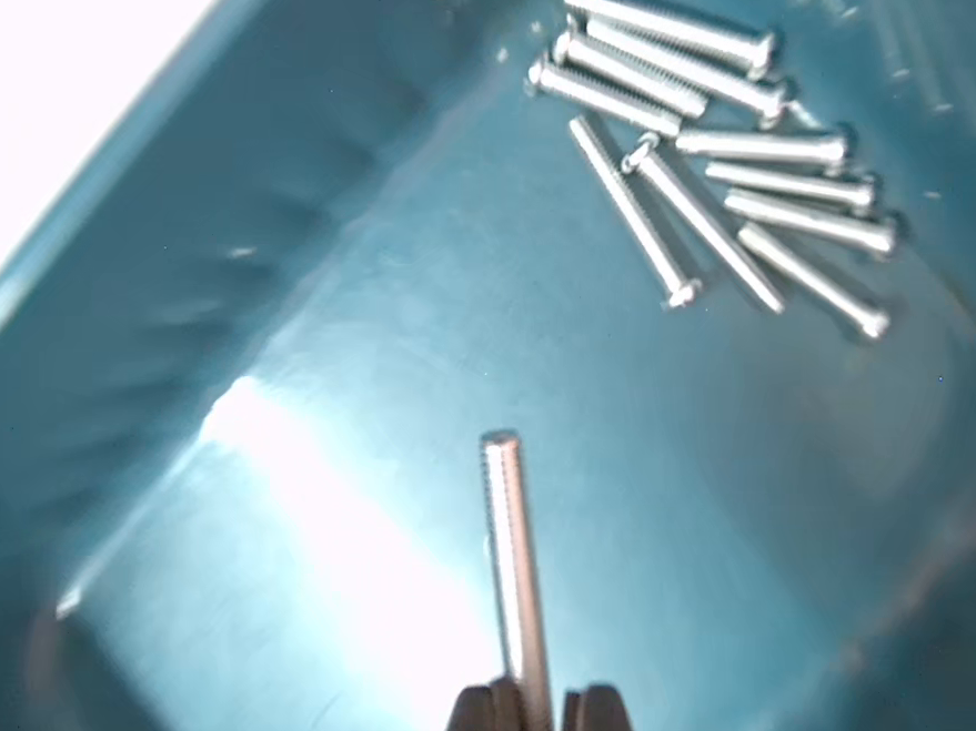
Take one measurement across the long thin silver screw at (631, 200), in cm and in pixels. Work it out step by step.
Actual size ≈ 4.3 cm
Edge pixels: (584, 115), (688, 303)
Size in pixels = √((688 - 584)² + (303 - 115)²) = 215 px
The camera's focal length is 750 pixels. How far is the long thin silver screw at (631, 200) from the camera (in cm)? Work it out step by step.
Depth = focal length · actual size / size in pixels = 750 · 4.3 / 215 = 15.0 cm
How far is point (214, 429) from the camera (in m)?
0.169
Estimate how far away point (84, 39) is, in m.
0.171
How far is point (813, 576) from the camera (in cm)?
15.9
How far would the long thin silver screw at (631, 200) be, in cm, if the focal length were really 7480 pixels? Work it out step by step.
Depth = focal length · actual size / size in pixels = 7480 · 4.3 / 215 = 149.6 cm
